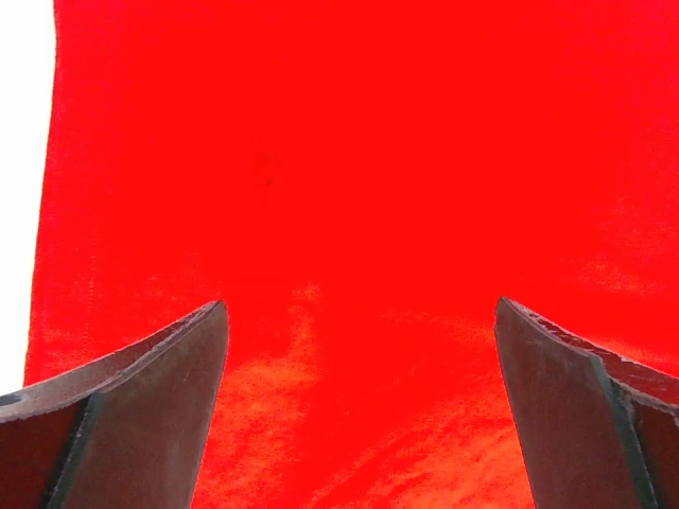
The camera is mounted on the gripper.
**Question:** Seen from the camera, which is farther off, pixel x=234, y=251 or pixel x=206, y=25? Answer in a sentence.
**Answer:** Pixel x=234, y=251 sits farther back.

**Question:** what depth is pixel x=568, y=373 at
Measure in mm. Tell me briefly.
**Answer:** Approximately 94mm.

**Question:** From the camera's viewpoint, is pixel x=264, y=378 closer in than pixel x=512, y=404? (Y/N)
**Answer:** N

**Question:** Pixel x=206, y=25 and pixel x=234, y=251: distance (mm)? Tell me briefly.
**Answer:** ~84mm

